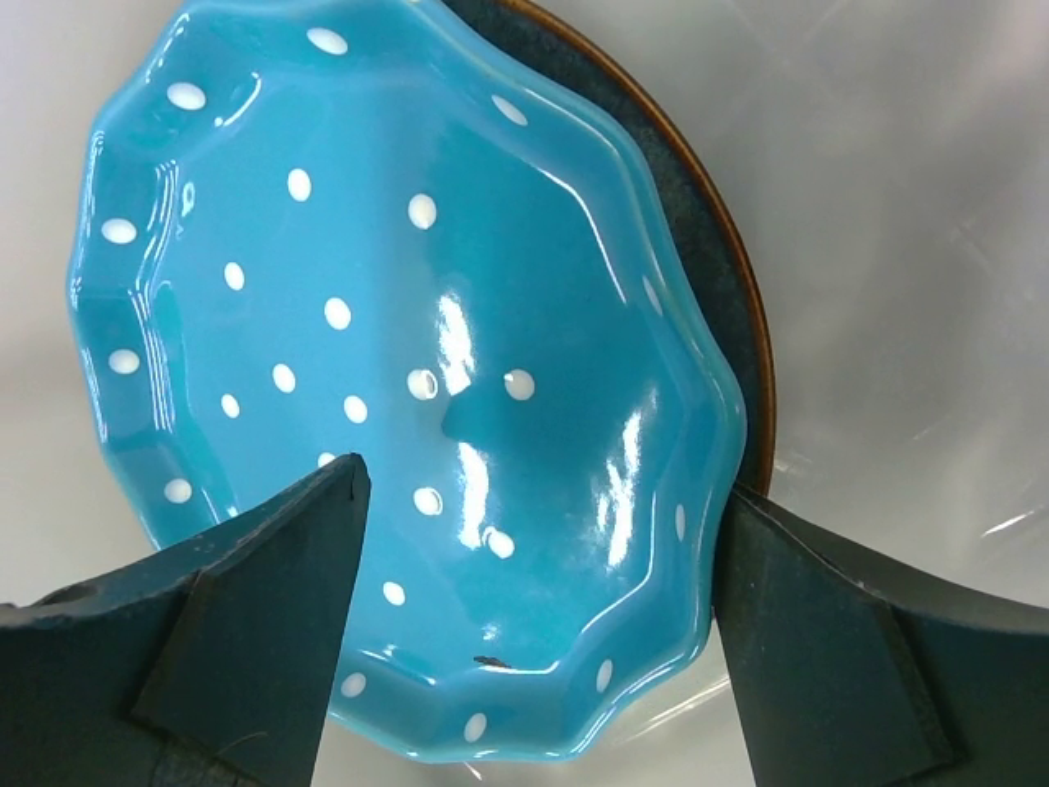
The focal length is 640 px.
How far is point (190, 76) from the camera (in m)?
0.15
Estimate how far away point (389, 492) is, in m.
0.18
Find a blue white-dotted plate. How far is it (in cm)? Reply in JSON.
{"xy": [366, 238], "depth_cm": 16.1}
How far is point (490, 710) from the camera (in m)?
0.17
